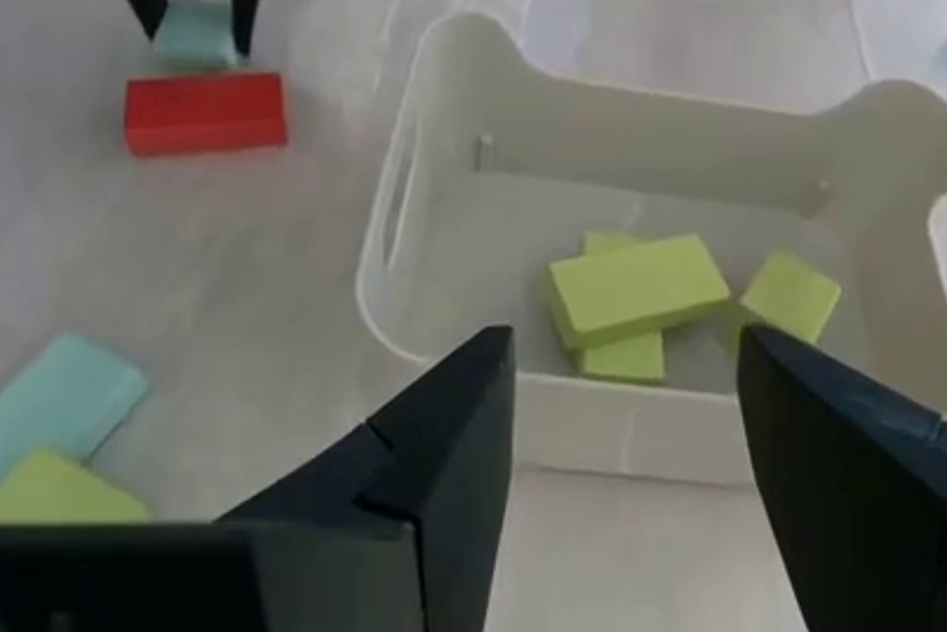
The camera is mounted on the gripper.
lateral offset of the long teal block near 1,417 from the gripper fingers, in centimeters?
18.0 cm left or so.
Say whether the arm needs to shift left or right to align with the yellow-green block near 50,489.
Left, as far as I can tell.
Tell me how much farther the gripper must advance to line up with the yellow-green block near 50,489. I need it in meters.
Approx. 0.070 m.
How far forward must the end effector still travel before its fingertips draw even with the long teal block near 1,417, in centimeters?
9.4 cm along the approach axis.
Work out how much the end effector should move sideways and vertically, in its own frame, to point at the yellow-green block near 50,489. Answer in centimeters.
You'd move 15.1 cm left and 8.0 cm down.
